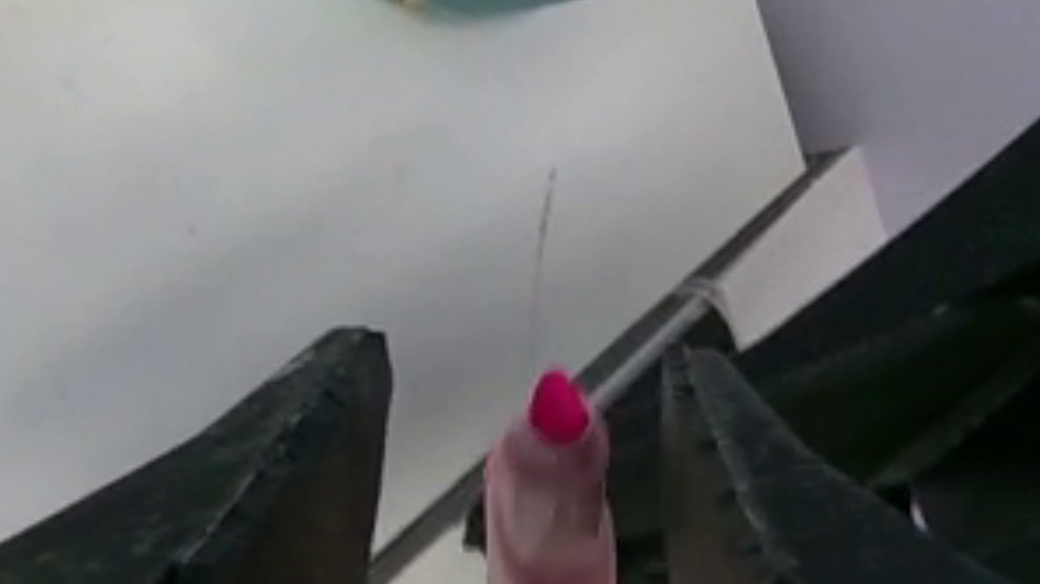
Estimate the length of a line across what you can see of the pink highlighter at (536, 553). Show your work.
True size ≈ 1.4 cm
Edges: (489, 556), (615, 549)
Size in pixels = sqrt((615 - 489)^2 + (556 - 549)^2) = 126 px
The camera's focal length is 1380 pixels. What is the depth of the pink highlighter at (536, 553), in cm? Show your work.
Distance from the camera = focal length * true size / size in pixels = 1380 * 1.4 / 126 = 15.3 cm
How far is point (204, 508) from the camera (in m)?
0.094
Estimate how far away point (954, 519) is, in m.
0.205
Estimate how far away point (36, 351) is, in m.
0.401
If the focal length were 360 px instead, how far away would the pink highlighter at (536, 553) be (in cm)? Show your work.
Distance from the camera = focal length * true size / size in pixels = 360 * 1.4 / 126 = 4.0 cm
